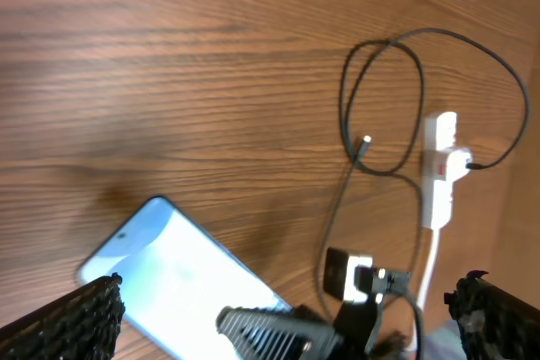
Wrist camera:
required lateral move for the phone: Left
